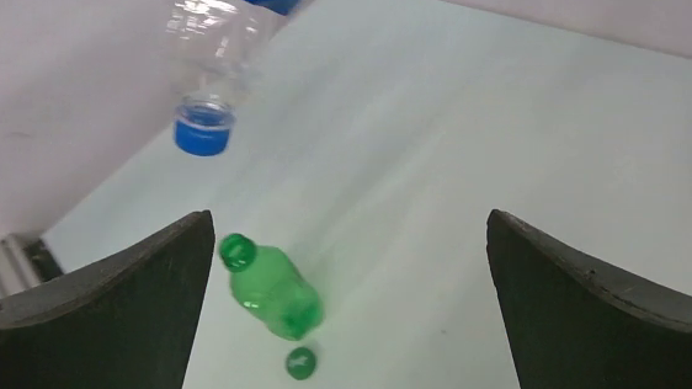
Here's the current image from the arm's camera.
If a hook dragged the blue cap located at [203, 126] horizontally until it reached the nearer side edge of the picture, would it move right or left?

Left

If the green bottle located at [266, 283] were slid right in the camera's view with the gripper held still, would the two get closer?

Yes

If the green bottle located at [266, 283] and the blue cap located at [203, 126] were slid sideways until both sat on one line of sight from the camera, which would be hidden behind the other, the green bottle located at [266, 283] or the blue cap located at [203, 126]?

The green bottle

